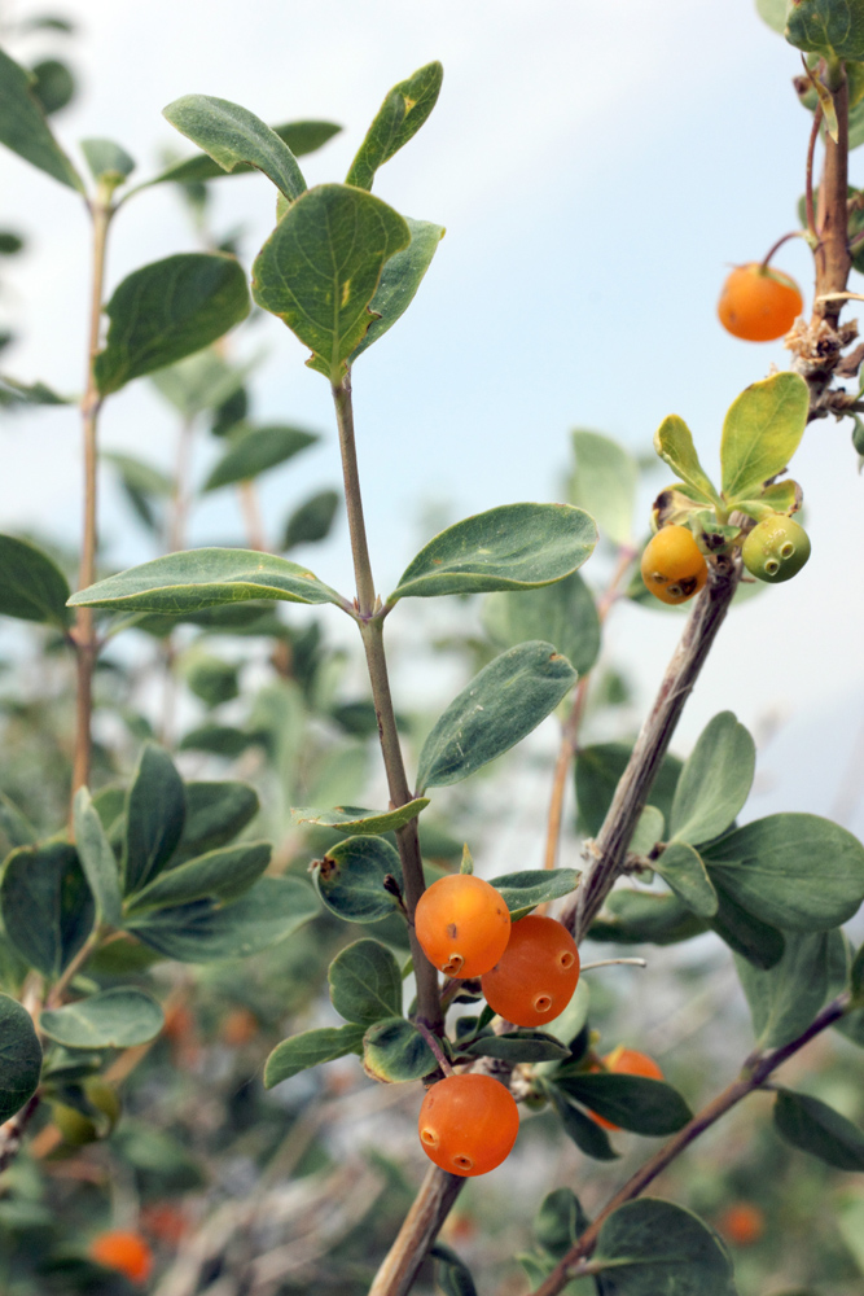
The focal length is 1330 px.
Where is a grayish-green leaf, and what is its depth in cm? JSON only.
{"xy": [205, 582], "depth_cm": 10.3}
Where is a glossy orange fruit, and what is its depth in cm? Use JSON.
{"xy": [534, 972], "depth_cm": 10.3}
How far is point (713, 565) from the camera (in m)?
0.112
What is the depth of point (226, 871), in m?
0.140
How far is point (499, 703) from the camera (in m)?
0.109
